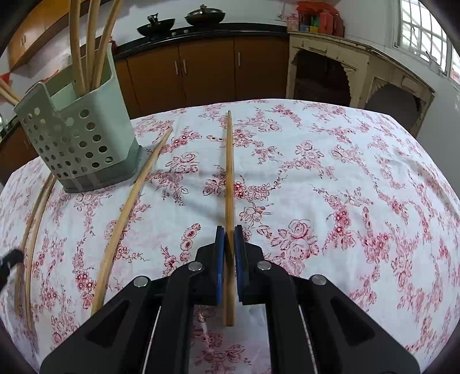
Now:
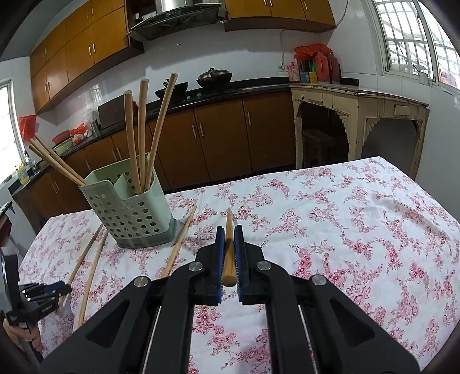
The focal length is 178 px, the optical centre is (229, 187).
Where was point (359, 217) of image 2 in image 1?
[386, 169]
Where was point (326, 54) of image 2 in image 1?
[332, 14]
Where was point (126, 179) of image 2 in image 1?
[73, 87]
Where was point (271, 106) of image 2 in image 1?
[265, 49]
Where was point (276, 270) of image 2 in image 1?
on the gripper
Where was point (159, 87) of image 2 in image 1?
[142, 23]
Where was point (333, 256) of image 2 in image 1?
[373, 212]
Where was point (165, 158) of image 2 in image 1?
[142, 96]
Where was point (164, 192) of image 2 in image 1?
hidden
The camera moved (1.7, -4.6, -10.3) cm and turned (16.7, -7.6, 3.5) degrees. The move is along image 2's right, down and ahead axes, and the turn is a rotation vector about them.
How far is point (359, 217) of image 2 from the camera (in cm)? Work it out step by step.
In image 1: (386, 169)
Lens distortion: too large to triangulate
Depth by eye: about 25.2 cm
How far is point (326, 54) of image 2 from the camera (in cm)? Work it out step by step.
In image 1: (332, 14)
Lens distortion: too large to triangulate
Depth by eye: about 121.2 cm
